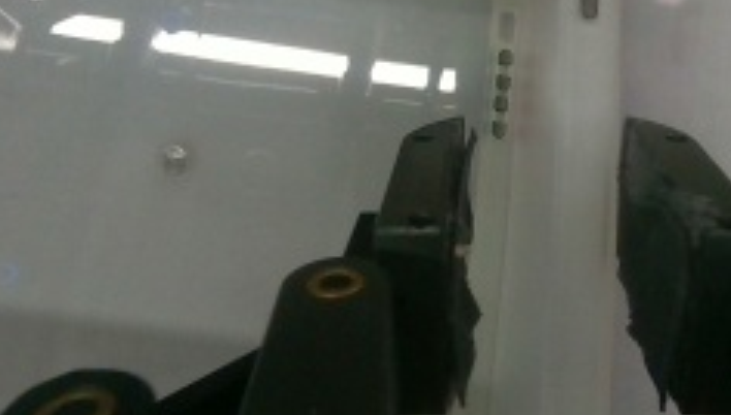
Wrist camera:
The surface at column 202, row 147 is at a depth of 189mm.
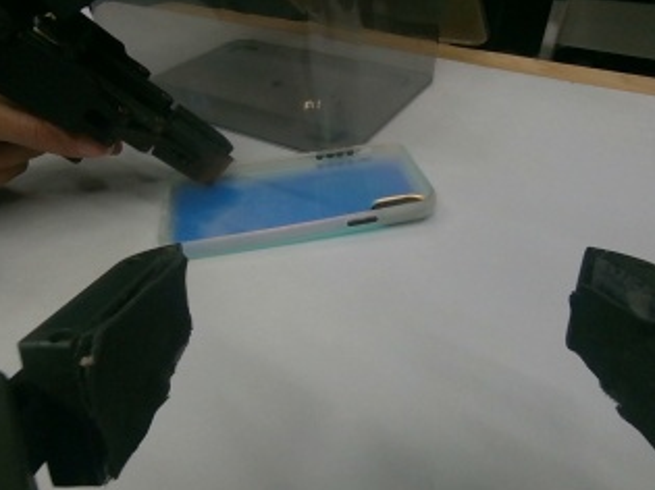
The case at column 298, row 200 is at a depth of 259mm.
